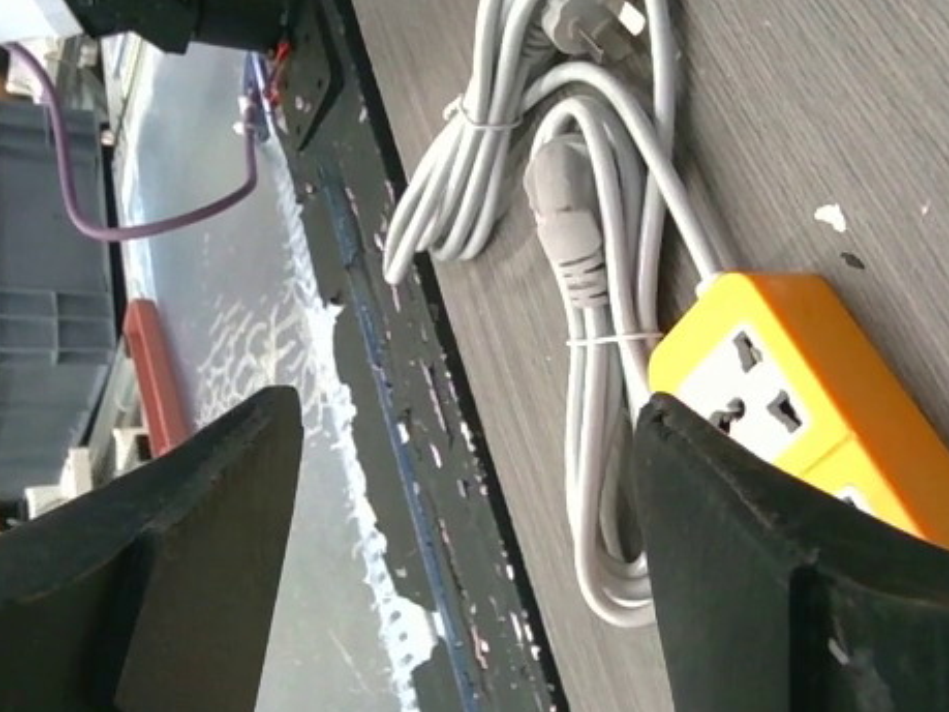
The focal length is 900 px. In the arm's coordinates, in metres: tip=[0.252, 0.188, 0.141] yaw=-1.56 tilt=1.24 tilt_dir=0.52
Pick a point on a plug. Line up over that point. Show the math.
Plug: pixel (590, 17)
Where the gripper would land: (841, 404)
Gap right in the picture ≈ -0.094 m
Gap up in the picture ≈ 0.130 m
Picture right, in the arm's axes = (cos(yaw), sin(yaw)) = (cos(-1.56), sin(-1.56)) = (0.011, -1.000)
Picture up, in the arm's axes = (-sin(yaw), cos(yaw)) = (1.000, 0.011)
Move = gap right · picture right + gap up · picture up = -0.094 · (0.011, -1.000) + 0.130 · (1.000, 0.011) = (0.129, 0.095) m
Target = tip + move = (0.252, 0.188) + (0.129, 0.095) = (0.381, 0.283) m
Length of the move = √(0.129² + 0.095²) = 0.160 m
Lined up to begin with (within 0.02 m)? 0.160 ≥ 0.02, so no
